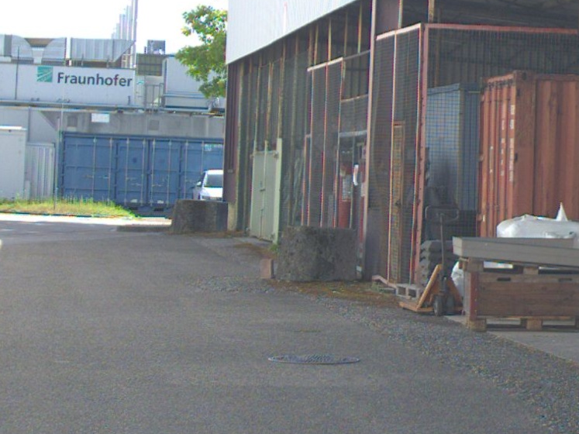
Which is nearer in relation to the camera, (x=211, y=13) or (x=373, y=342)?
(x=373, y=342)

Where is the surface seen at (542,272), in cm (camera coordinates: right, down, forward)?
(241, 53, 2522)

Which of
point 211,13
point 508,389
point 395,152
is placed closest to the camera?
point 508,389

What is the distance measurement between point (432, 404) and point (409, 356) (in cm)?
393

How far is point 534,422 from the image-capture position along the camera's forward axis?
16198 millimetres

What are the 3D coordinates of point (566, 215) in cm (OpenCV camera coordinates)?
(304, -1, 2901)

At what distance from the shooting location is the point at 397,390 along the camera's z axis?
18.2 m

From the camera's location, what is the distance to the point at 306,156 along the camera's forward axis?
169ft

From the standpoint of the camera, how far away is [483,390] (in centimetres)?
1832

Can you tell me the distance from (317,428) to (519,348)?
7268mm

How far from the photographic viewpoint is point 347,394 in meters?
17.9

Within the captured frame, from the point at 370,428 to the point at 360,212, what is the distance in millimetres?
25991

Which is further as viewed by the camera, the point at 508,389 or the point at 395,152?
the point at 395,152

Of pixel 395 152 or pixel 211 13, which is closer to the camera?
pixel 395 152

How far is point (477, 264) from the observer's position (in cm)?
2771

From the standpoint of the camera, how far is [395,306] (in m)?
28.8

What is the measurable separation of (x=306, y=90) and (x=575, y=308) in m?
27.0

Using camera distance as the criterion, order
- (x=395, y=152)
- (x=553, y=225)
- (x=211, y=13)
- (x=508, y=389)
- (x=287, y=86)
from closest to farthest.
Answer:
(x=508, y=389)
(x=553, y=225)
(x=395, y=152)
(x=287, y=86)
(x=211, y=13)

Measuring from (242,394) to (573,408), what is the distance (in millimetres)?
2202

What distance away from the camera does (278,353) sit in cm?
2155

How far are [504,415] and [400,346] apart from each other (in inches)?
244

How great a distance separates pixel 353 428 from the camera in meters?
15.6

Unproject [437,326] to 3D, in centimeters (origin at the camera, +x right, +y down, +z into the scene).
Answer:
(143, 105, 2551)
